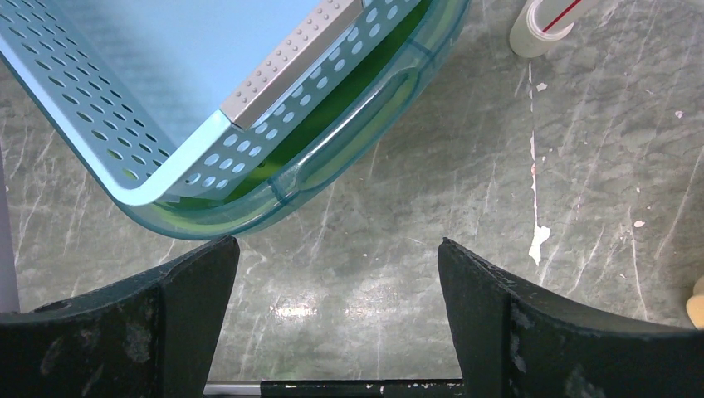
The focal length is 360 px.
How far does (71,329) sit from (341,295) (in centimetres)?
27.8

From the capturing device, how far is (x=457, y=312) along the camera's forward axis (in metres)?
0.12

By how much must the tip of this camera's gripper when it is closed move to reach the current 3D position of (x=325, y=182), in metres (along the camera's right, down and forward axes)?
(-0.007, -0.027, 0.042)

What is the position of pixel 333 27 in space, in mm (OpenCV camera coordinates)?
(-8, -76, 157)

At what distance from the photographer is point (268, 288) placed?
33.5cm

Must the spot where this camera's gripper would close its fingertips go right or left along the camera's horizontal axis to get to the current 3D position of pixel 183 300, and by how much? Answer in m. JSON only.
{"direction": "left", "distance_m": 0.041}

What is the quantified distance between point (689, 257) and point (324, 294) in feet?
1.03

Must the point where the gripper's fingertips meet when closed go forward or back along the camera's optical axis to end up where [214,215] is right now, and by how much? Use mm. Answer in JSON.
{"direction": "forward", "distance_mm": 37}

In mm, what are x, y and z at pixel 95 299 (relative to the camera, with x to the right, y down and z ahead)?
(-58, 22, 80)

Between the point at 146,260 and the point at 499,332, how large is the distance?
349 millimetres

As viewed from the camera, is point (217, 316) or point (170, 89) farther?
point (170, 89)

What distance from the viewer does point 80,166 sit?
1.131 ft

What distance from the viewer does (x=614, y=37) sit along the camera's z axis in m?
0.29

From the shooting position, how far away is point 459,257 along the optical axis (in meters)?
0.12

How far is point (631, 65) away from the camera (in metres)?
0.29

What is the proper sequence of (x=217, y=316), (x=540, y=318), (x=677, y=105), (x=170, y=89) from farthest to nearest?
(x=677, y=105) > (x=170, y=89) > (x=217, y=316) > (x=540, y=318)

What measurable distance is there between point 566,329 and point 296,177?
0.14 metres

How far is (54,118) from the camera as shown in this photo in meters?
0.18

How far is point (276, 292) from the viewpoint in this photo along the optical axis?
1.097 feet

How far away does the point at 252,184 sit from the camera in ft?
0.82

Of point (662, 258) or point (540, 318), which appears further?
point (662, 258)

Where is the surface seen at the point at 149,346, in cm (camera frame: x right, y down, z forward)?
(-4.8, 3.4, 8.4)

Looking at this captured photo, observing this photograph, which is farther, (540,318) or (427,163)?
(427,163)

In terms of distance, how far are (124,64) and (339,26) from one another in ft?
0.67

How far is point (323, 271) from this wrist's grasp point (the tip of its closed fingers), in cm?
18.7

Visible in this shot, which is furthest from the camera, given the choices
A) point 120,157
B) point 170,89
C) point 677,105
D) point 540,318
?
point 677,105

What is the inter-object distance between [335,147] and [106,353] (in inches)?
5.22
